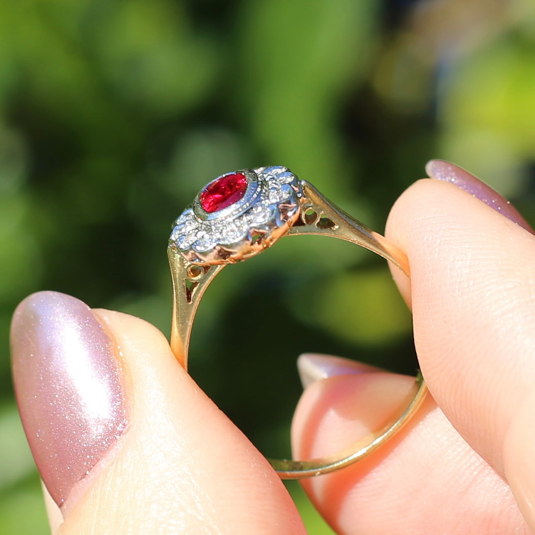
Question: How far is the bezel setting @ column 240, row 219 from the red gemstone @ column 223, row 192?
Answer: about 0.003m

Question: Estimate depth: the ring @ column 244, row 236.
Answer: about 0.064m

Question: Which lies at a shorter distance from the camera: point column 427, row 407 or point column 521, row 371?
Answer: point column 521, row 371

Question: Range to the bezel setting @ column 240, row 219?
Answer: about 0.065m

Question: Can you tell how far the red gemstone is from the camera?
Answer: about 0.067m

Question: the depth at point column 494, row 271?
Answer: about 0.063m

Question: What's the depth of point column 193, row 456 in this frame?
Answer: about 0.060m

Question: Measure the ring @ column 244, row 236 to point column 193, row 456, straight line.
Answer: about 0.015m

